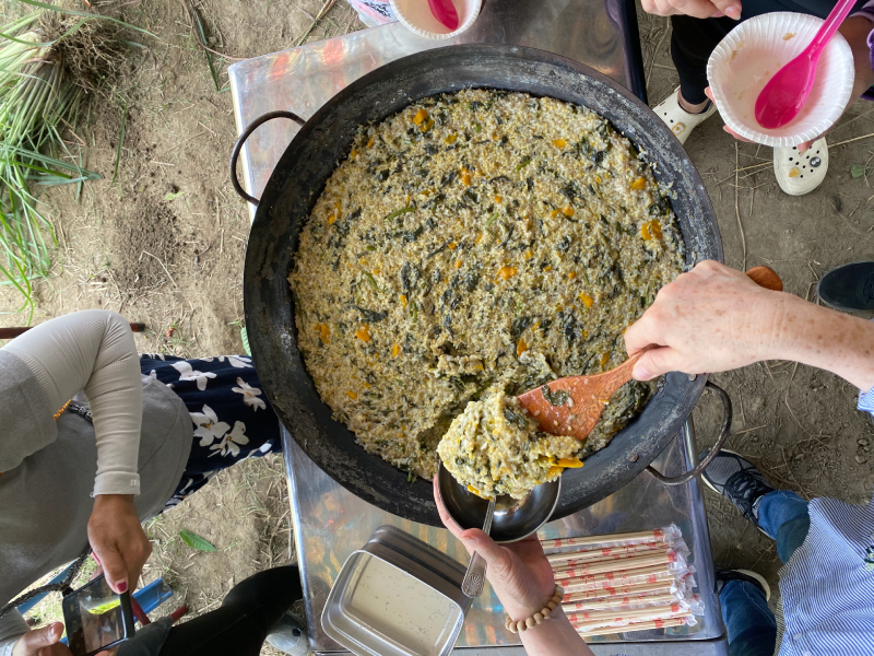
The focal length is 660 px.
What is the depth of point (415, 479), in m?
0.895
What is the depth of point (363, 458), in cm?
89.5
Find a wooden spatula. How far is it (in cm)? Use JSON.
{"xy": [598, 389], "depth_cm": 72.4}
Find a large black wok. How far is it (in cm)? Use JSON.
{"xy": [306, 189], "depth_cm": 86.9}
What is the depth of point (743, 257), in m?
1.232
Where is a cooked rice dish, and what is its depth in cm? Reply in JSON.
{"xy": [475, 267], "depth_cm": 83.1}
